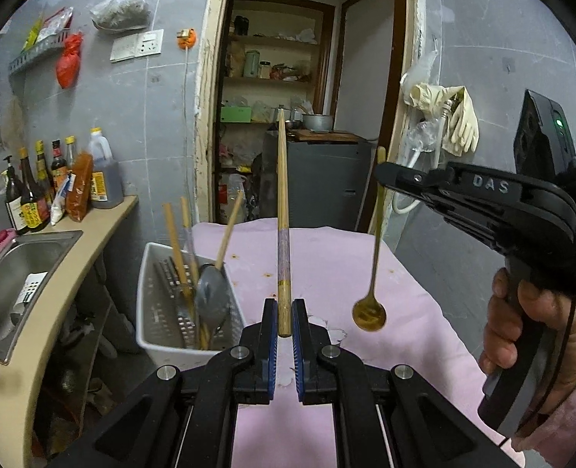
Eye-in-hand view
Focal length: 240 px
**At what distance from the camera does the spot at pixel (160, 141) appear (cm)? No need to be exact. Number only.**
61

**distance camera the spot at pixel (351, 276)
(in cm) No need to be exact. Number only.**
45

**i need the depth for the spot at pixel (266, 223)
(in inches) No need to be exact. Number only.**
24

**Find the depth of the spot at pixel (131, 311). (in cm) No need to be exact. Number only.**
88

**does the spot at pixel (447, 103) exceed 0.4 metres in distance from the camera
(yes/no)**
yes

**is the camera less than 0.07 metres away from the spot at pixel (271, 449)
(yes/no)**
no

